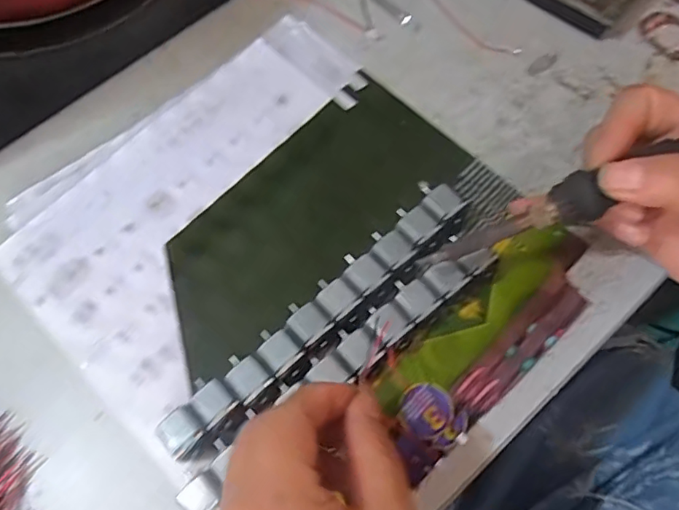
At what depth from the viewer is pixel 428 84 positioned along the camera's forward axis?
348 millimetres

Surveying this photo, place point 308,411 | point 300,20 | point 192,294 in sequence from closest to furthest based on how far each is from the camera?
point 308,411
point 192,294
point 300,20

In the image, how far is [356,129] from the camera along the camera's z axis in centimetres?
33.4

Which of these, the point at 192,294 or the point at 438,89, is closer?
the point at 192,294

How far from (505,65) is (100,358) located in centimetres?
29.7

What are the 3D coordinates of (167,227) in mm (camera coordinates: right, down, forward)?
(-98, -16, 312)

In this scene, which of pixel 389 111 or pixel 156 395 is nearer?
pixel 156 395

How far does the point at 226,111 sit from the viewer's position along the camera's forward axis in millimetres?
340

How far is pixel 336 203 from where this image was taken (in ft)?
1.03

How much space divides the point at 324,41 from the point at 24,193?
0.682 ft

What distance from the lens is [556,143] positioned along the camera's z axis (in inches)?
12.98

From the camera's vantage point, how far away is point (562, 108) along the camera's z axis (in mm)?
338

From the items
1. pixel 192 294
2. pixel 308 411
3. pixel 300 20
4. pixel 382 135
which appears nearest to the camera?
pixel 308 411

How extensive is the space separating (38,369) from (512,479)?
1.099ft

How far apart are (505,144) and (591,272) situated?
9.0cm

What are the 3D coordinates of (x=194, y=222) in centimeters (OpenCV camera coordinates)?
(-8.3, -1.9, 31.4)

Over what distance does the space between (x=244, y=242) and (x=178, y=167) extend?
0.210 ft

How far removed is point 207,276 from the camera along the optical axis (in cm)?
30.4

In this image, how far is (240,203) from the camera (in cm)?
31.8

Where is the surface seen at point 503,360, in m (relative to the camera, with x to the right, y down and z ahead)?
(0.083, 0.054, 0.280)

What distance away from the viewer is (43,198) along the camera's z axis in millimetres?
324

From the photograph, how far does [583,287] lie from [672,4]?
0.22 meters

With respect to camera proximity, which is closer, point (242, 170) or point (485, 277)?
point (485, 277)
